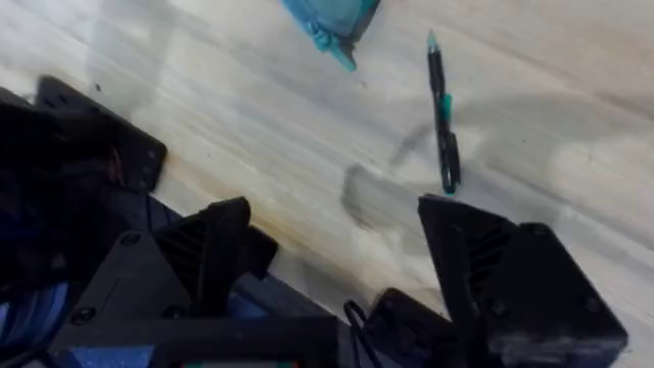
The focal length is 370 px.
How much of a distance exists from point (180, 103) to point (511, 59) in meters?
0.341

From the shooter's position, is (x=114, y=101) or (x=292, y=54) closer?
(x=292, y=54)

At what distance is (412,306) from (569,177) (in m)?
0.186

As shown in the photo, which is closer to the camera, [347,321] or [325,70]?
[325,70]

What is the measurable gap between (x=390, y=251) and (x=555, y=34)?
23.8cm

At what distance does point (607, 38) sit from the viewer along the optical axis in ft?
0.949

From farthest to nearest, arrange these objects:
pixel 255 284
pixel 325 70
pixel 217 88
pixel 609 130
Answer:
pixel 255 284 > pixel 217 88 > pixel 325 70 > pixel 609 130

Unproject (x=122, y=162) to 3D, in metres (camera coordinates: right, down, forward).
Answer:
(-0.252, -0.020, 0.451)

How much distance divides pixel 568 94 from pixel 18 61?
2.085 ft

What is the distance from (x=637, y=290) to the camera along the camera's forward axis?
314mm

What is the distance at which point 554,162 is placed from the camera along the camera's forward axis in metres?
0.316

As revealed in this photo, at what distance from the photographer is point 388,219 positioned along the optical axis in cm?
37.2

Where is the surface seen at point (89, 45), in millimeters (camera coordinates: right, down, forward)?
(-291, -160, 450)

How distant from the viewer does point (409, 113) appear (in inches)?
13.65

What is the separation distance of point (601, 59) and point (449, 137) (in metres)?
0.128

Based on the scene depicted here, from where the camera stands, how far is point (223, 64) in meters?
0.398

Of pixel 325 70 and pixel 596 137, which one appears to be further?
pixel 325 70

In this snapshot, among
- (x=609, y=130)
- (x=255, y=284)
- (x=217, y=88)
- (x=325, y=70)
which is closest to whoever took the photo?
(x=609, y=130)

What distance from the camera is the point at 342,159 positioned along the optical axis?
376 millimetres

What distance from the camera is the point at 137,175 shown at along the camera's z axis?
448 millimetres

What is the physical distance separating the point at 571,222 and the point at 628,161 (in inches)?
2.54

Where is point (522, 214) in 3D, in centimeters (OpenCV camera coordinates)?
(17.0, 3.2, 33.1)

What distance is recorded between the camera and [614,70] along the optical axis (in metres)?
0.291
